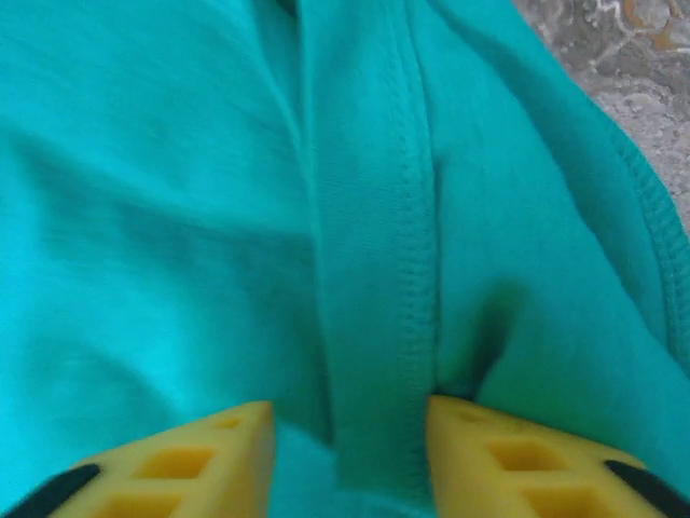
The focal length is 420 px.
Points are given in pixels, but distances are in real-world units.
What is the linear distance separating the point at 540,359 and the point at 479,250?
0.022m

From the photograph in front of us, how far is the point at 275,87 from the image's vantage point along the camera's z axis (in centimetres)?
9.4

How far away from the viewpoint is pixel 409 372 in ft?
0.283

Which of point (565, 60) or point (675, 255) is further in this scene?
point (565, 60)

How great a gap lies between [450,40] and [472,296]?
2.28 inches

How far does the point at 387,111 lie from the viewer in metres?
0.087

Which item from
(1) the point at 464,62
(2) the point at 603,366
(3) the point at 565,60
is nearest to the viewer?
(2) the point at 603,366

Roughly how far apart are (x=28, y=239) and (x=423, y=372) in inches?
3.78

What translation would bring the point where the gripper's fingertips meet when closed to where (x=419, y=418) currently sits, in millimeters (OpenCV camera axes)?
(14, -2, -5)

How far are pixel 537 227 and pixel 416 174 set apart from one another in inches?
0.99

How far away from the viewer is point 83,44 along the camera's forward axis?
9.6 cm

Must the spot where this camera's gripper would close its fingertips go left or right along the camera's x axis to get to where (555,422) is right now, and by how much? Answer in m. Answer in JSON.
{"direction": "right", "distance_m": 0.036}

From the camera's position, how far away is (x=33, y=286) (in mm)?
99

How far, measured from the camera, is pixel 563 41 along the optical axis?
122 millimetres

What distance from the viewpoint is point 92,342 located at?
0.100 meters

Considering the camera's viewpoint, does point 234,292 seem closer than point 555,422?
No

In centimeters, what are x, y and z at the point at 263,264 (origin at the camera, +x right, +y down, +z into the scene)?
(-1.9, 0.1, 9.8)

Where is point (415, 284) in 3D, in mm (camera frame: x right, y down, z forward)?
(14, 5, 83)

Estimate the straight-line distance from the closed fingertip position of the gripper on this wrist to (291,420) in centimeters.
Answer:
1.4

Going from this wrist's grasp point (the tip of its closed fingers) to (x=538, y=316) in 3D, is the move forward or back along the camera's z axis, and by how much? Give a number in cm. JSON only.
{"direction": "back", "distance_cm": 1.7}

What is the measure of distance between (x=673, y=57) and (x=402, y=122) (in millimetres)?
88

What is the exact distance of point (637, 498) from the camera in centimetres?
5.5

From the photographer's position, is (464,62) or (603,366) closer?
(603,366)

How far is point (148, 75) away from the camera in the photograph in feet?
0.313

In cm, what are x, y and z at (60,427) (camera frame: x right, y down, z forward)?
(-6.8, 4.0, 10.0)

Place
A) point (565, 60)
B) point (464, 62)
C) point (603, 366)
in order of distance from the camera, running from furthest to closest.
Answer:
point (565, 60)
point (464, 62)
point (603, 366)
